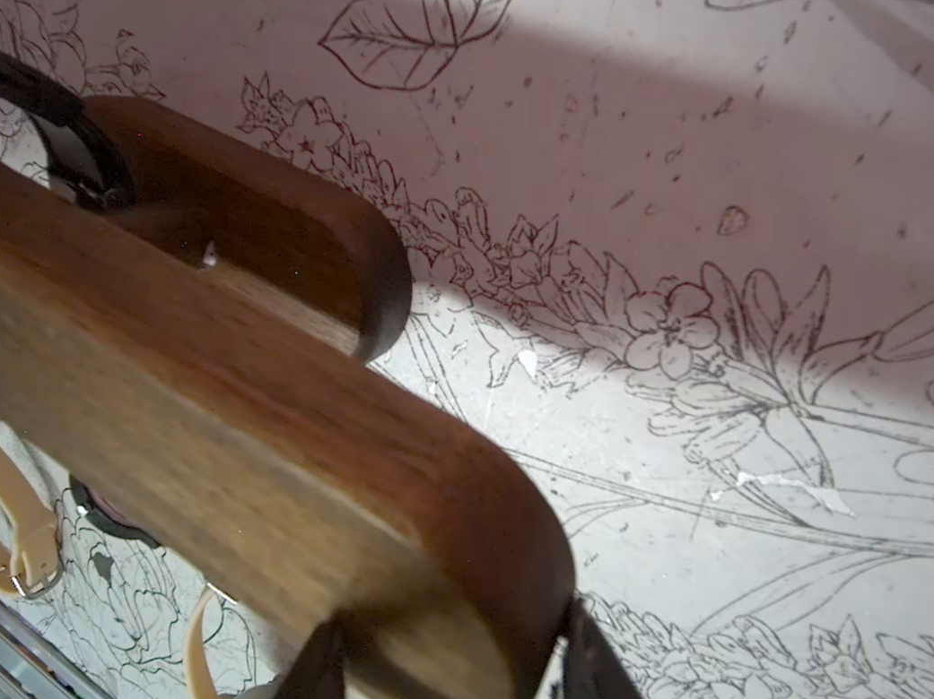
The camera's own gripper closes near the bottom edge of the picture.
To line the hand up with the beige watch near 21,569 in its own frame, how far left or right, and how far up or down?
left 19.6cm, then down 13.2cm
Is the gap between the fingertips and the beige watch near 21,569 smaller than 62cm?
yes
